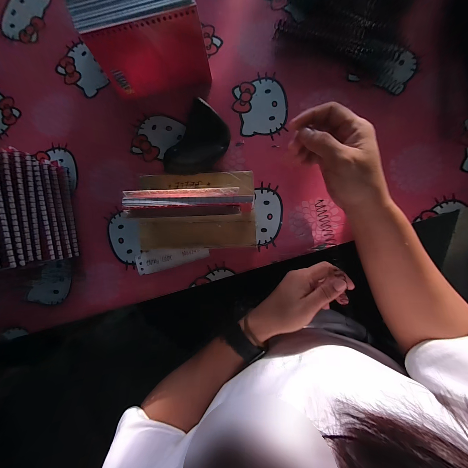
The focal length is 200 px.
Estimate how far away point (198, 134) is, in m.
0.262
